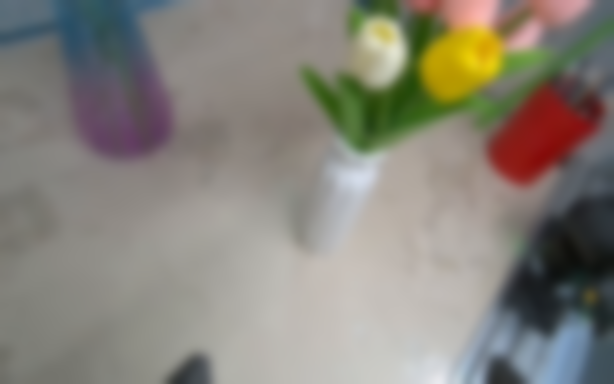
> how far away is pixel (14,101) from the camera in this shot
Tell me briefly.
Looks like 19.2 in.
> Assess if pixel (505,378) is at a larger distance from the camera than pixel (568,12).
No.
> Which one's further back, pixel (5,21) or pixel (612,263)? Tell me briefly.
Pixel (5,21).
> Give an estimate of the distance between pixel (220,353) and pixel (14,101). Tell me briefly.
Just about 16.0 in.
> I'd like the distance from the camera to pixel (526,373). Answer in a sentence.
It's 15.6 in away.
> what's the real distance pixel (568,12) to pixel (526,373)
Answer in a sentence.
They're about 15.7 in apart.
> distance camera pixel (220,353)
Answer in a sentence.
It's 14.4 in away.
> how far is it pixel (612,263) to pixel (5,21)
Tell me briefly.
Around 33.8 in, point to point.
